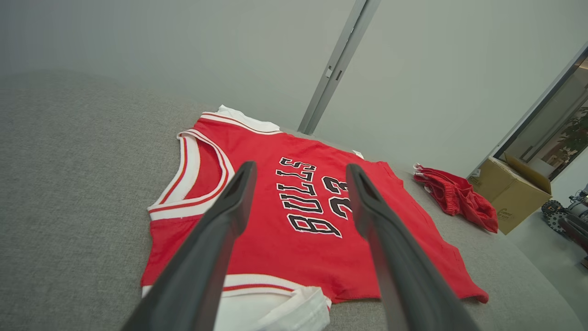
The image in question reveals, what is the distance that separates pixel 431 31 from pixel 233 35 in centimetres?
61.2

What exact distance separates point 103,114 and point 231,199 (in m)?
0.305

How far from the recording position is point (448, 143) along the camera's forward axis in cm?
95.4

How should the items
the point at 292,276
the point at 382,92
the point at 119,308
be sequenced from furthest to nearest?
the point at 382,92 → the point at 292,276 → the point at 119,308

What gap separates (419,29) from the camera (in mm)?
693

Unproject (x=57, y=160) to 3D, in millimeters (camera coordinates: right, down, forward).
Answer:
(-226, 1, 204)

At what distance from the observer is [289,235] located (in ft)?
0.789

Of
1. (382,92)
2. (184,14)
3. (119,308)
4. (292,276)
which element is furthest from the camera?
(382,92)

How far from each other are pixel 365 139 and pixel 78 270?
0.880 m

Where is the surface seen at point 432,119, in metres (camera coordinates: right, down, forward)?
(0.547, -0.161, 0.882)

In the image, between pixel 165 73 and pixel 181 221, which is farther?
pixel 165 73

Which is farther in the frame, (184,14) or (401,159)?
(401,159)

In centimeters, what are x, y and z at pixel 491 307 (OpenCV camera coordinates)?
(26.1, 19.5, 28.1)

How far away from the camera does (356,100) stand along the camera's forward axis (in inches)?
31.65

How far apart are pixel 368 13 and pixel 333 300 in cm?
74.7

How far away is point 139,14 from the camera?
1.652 feet

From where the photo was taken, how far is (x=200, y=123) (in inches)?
13.17

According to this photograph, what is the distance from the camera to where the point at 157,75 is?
595 millimetres

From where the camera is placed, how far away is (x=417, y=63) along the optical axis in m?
0.755

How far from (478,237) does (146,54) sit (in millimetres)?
844

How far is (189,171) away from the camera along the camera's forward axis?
0.251m

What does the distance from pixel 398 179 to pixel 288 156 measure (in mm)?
240

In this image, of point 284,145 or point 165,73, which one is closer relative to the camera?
point 284,145
